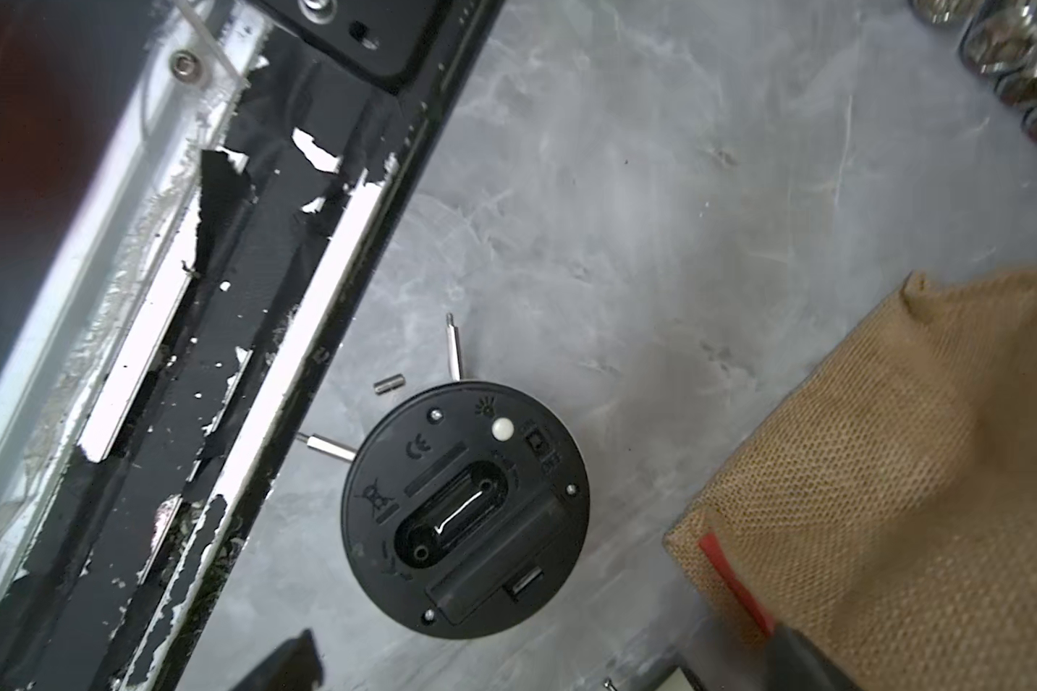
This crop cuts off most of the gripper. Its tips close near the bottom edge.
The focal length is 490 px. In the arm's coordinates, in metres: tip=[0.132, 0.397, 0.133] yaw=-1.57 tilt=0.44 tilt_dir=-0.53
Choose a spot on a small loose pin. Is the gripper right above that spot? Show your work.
Small loose pin: pixel (391, 383)
Where the gripper would land: (479, 520)
Gap right in the image ≈ -0.032 m
Gap up in the image ≈ 0.043 m
Image right, in the arm's axes = (cos(yaw), sin(yaw)) = (cos(-1.57), sin(-1.57)) = (0.001, -1.000)
Image up, in the arm's axes = (-sin(yaw), cos(yaw)) = (1.000, 0.001)
Move = gap right × image right + gap up × image up = -0.032 × (0.001, -1.000) + 0.043 × (1.000, 0.001) = (0.043, 0.032) m
New position = tip + move = (0.132, 0.397) + (0.043, 0.032) = (0.175, 0.429) m
Distance to move = √(0.043² + 0.032²) = 0.054 m
Lined up (within 0.02 m)? 0.054 ≥ 0.02, so no
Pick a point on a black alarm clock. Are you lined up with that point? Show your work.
Black alarm clock: pixel (467, 510)
Where the gripper would land: (479, 520)
Gap right in the image ≈ -0.005 m
Gap up in the image ≈ 0.004 m
Image right, in the arm's axes = (cos(yaw), sin(yaw)) = (cos(-1.57), sin(-1.57)) = (0.001, -1.000)
Image up, in the arm's axes = (-sin(yaw), cos(yaw)) = (1.000, 0.001)
Move = gap right × image right + gap up × image up = -0.005 × (0.001, -1.000) + 0.004 × (1.000, 0.001) = (0.004, 0.005) m
New position = tip + move = (0.132, 0.397) + (0.004, 0.005) = (0.136, 0.402) m
Distance to move = √(0.004² + 0.005²) = 0.006 m
Lined up (within 0.02 m)? 0.006 < 0.02, so yes
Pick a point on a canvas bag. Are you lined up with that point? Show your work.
Canvas bag: pixel (964, 482)
Where the gripper would land: (479, 520)
Gap right in the image ≈ 0.166 m
Gap up in the image ≈ 0.014 m
Image right, in the arm's axes = (cos(yaw), sin(yaw)) = (cos(-1.57), sin(-1.57)) = (0.001, -1.000)
Image up, in the arm's axes = (-sin(yaw), cos(yaw)) = (1.000, 0.001)
Move = gap right × image right + gap up × image up = 0.166 × (0.001, -1.000) + 0.014 × (1.000, 0.001) = (0.014, -0.166) m
New position = tip + move = (0.132, 0.397) + (0.014, -0.166) = (0.146, 0.231) m
Distance to move = √(0.014² + (-0.166)²) = 0.167 m
Lined up (within 0.02 m)? 0.167 ≥ 0.02, so no
